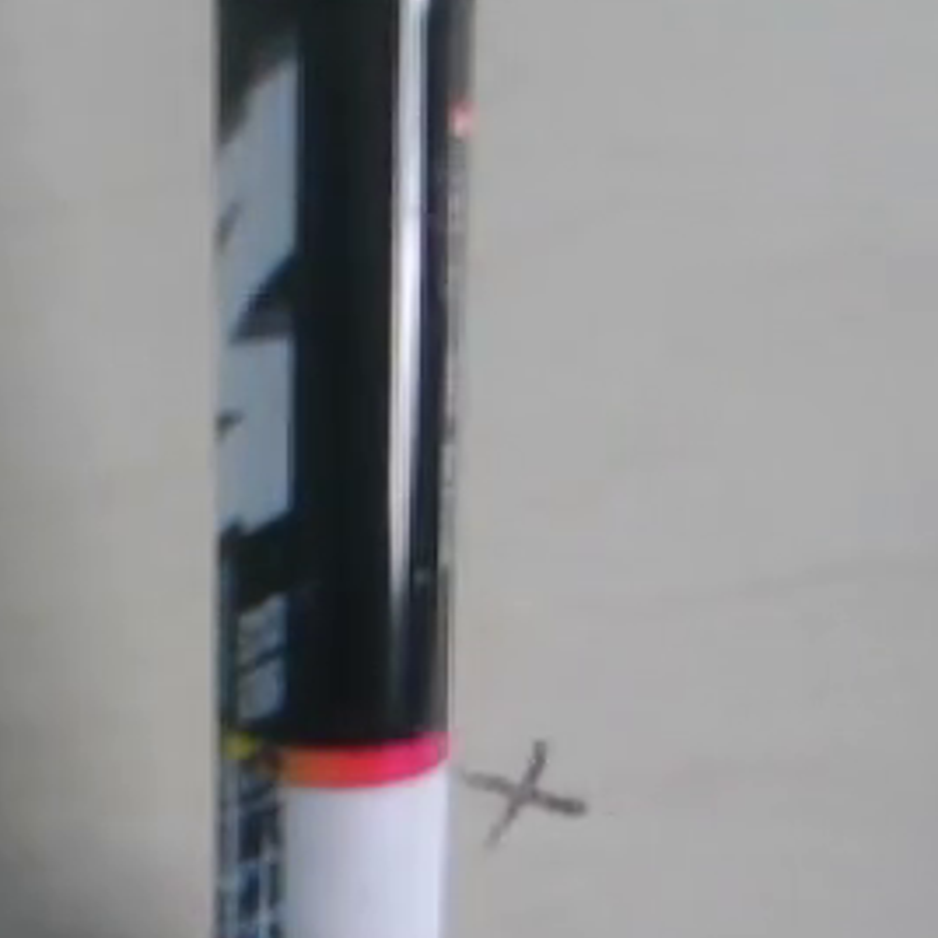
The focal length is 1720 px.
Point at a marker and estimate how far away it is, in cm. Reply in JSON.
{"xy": [344, 15], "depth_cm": 8.3}
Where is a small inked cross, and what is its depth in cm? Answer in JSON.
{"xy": [523, 792], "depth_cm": 13.0}
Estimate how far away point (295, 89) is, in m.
0.085
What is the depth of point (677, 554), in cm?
12.8
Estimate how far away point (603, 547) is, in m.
0.128
